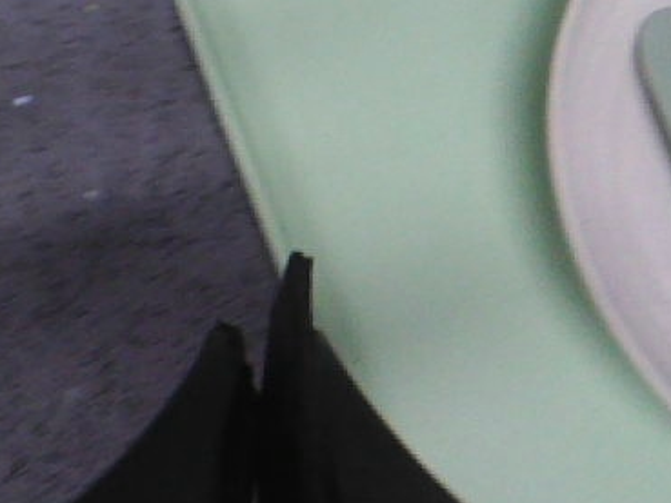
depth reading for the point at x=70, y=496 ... 24.9 cm
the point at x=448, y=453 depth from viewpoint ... 27.3 cm
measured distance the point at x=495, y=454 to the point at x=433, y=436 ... 2.0 cm
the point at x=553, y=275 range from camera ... 28.7 cm
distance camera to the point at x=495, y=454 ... 27.6 cm
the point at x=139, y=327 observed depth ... 26.0 cm
